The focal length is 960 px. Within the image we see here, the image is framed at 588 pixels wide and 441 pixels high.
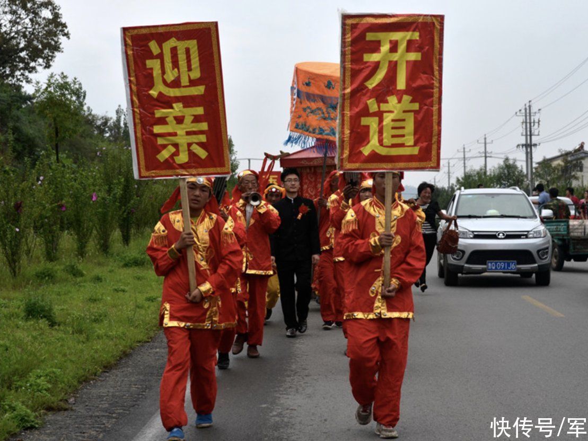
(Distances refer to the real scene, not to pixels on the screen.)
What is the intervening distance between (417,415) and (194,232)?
2.14m

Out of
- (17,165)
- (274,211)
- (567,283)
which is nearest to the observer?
(274,211)

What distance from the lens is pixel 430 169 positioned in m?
7.04

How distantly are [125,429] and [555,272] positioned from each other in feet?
54.3

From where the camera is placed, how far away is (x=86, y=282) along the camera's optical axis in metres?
16.4

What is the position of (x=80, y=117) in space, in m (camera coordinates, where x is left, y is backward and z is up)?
(7.29, -32.86, 3.51)

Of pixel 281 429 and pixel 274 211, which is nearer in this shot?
pixel 281 429

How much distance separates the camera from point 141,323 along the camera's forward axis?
39.6 feet

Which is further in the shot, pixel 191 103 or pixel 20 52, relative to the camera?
pixel 20 52

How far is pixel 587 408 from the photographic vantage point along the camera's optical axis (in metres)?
7.23

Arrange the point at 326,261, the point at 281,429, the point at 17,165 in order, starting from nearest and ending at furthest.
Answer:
the point at 281,429 < the point at 326,261 < the point at 17,165

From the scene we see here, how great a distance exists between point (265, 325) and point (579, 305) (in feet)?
16.0

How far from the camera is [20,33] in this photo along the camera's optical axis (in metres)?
46.1

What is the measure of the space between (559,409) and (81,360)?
4431 mm

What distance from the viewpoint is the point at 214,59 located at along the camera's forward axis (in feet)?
22.5

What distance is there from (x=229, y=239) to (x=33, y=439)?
1885mm

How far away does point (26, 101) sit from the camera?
149 ft

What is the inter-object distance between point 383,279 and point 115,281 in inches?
438

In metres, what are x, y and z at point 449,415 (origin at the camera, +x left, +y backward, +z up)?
(-1.14, -7.05, -1.43)

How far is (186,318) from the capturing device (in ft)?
21.3

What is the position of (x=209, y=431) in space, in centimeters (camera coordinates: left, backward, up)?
(59, -670, -147)

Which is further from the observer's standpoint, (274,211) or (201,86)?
(274,211)

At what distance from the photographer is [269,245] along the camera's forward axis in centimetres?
1035
